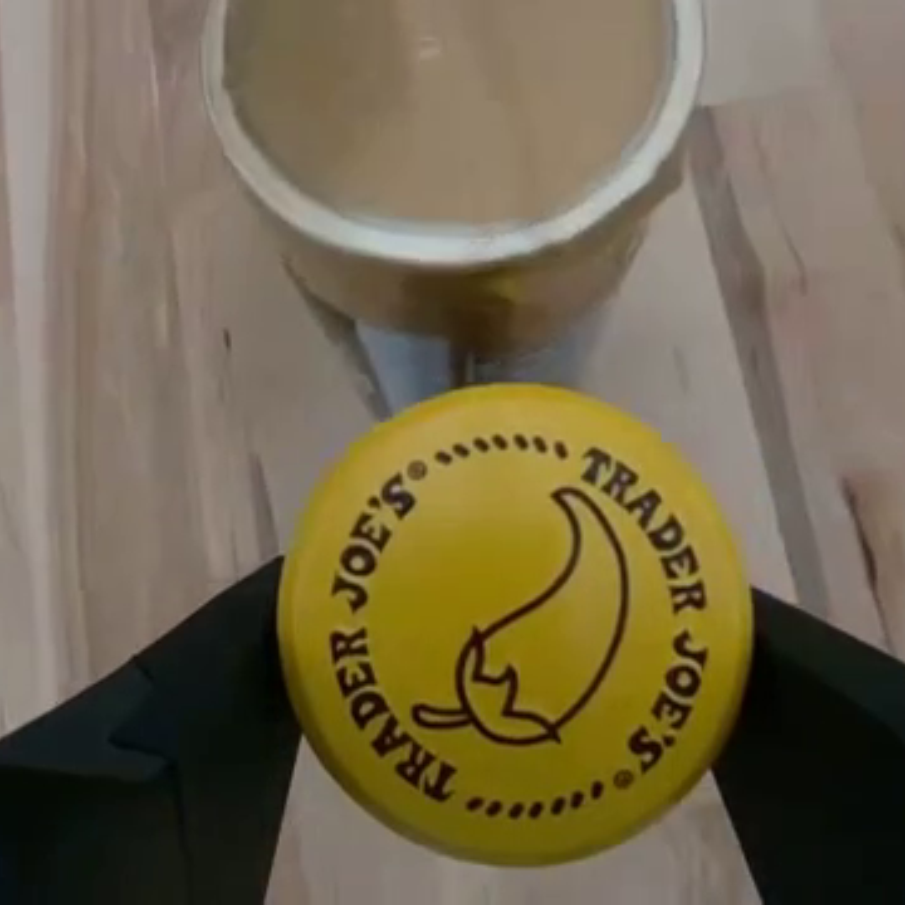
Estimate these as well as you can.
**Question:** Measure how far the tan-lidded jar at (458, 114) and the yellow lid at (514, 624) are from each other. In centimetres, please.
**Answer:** 5.8 centimetres

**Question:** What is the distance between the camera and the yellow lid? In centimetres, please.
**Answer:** Around 7.9 centimetres.

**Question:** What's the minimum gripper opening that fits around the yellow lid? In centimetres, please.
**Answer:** Roughly 4.7 centimetres.

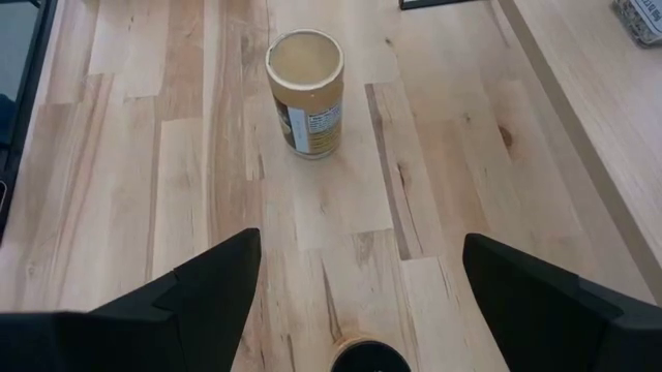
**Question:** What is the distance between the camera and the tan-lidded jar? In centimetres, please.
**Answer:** Around 24.1 centimetres.

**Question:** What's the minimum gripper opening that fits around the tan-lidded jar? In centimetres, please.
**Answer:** Roughly 5.4 centimetres.

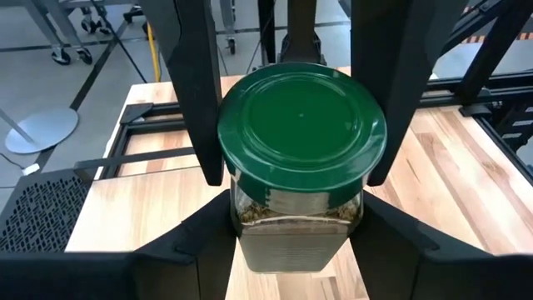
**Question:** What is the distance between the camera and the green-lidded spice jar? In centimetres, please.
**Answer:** Around 6.7 centimetres.

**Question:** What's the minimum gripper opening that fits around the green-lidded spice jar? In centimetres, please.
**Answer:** Roughly 3.5 centimetres.

